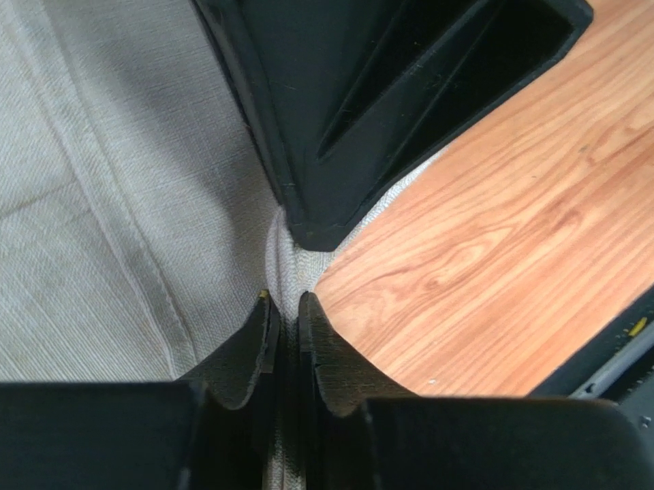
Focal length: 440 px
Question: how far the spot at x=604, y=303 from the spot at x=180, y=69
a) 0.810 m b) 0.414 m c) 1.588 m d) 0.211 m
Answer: d

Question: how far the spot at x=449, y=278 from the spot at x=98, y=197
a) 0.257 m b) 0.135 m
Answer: b

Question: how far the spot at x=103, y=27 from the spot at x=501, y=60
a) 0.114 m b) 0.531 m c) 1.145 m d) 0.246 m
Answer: a

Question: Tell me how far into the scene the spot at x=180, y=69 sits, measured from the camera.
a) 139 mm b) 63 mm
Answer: a

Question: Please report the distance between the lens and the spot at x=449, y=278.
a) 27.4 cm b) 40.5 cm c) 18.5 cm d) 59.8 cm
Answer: c

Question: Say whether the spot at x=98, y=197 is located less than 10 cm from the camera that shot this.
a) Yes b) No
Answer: b

